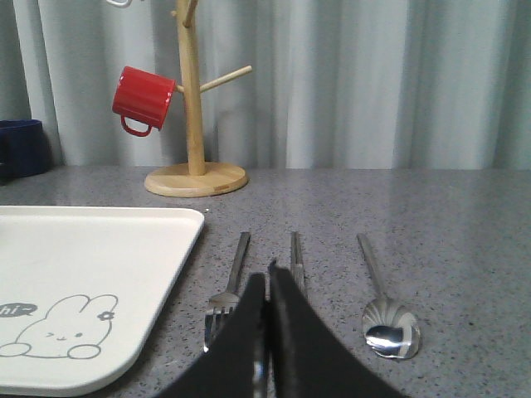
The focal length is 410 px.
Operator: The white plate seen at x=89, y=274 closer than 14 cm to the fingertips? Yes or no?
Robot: no
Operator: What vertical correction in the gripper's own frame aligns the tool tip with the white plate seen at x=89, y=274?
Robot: down 12.2 cm
